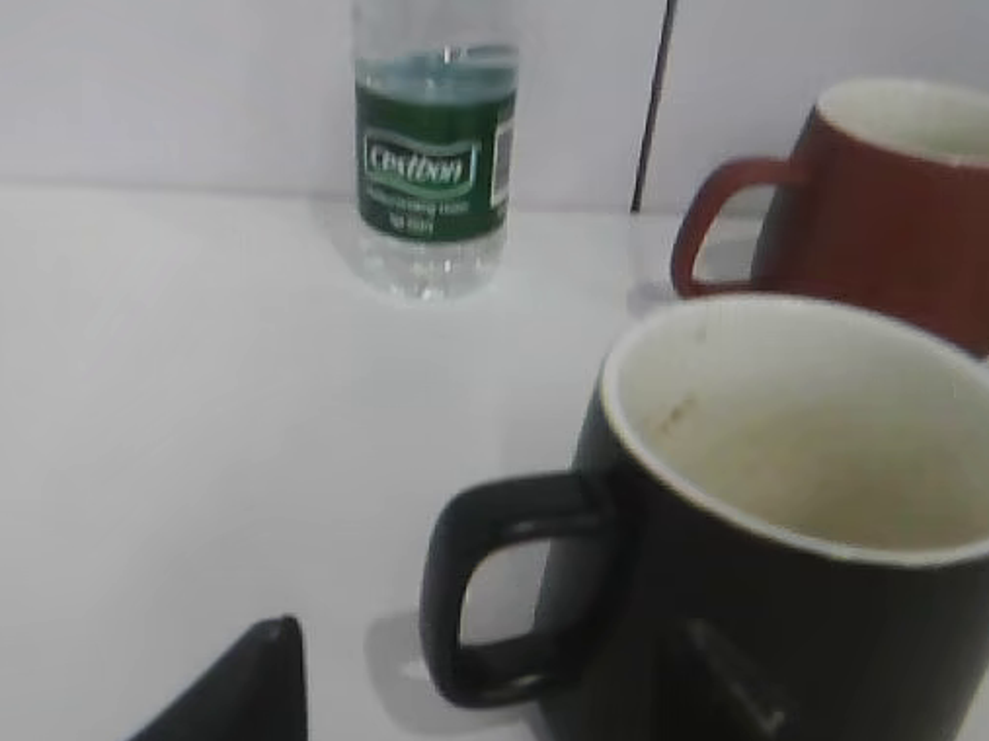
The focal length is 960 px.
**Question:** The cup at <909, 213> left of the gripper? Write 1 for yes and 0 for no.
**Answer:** 0

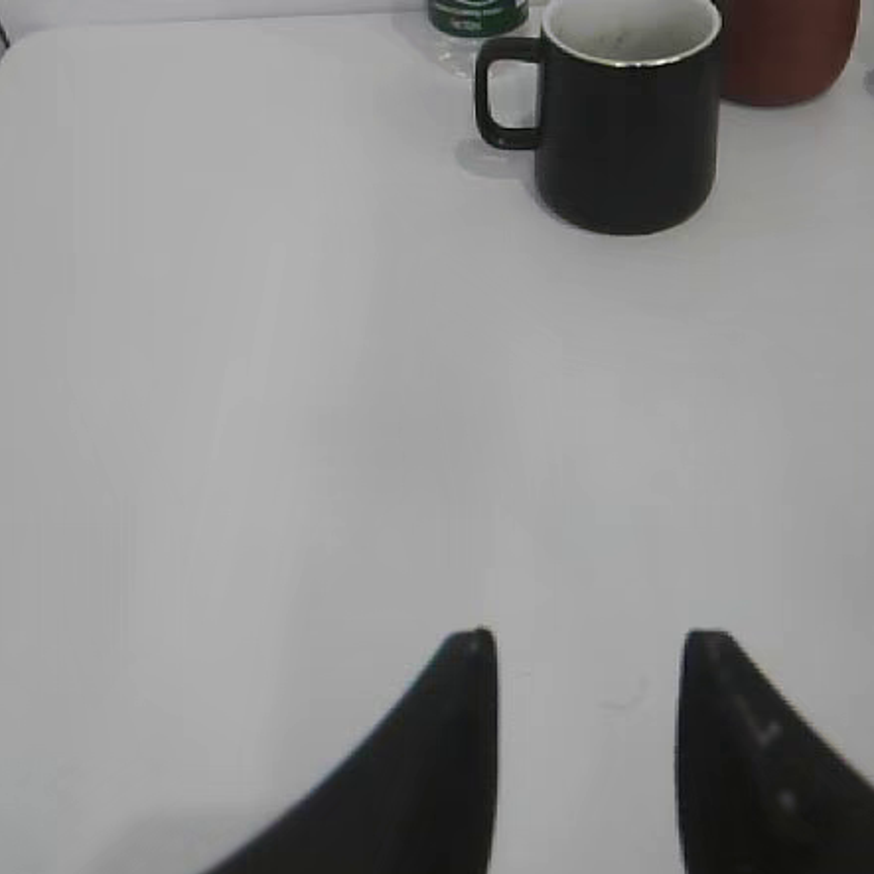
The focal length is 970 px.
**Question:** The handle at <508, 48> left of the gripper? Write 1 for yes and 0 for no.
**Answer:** 1

